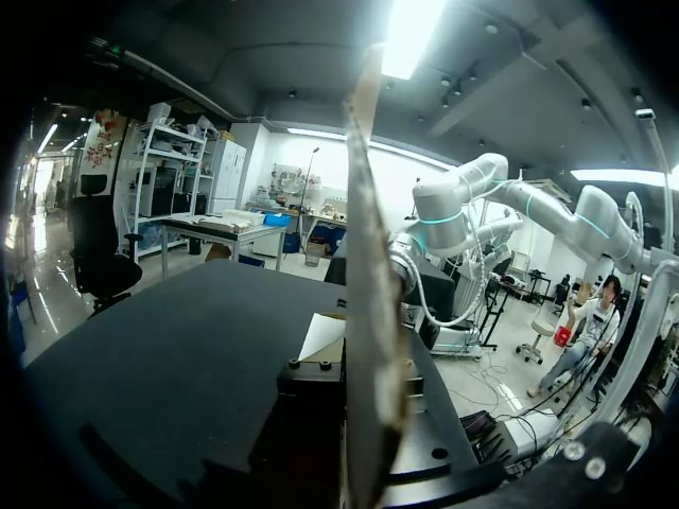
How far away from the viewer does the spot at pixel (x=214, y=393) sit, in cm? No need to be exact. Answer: 22 cm
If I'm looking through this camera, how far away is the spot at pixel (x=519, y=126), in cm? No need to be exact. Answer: 245 cm
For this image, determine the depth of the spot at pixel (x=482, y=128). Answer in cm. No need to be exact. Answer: 317 cm
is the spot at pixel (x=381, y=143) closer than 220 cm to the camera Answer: no
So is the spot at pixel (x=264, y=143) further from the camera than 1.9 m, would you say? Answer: yes
